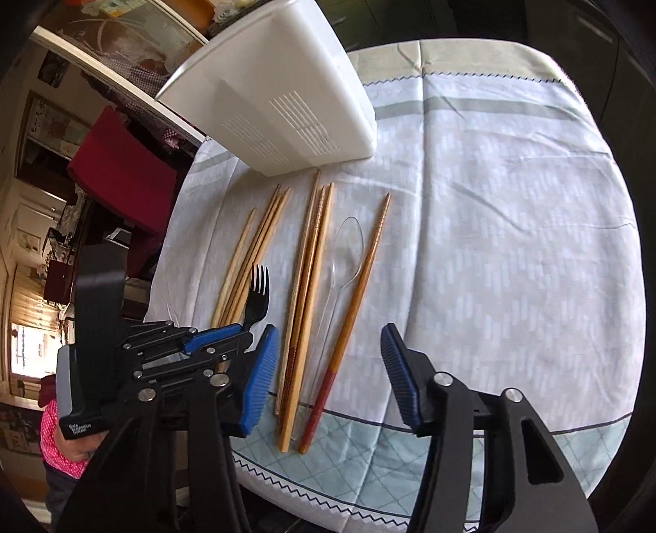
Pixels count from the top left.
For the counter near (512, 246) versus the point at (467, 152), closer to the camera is the counter near (512, 246).
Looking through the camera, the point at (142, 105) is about 53.0 cm away.
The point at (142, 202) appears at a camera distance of 82.4 cm.
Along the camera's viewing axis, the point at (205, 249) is 30.3 cm out.
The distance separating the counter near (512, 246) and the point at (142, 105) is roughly 98.8 cm.
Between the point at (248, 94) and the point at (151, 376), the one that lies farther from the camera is the point at (248, 94).
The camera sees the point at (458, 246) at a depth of 16.7 cm.
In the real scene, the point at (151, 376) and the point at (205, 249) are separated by 21.1 cm, point to point.
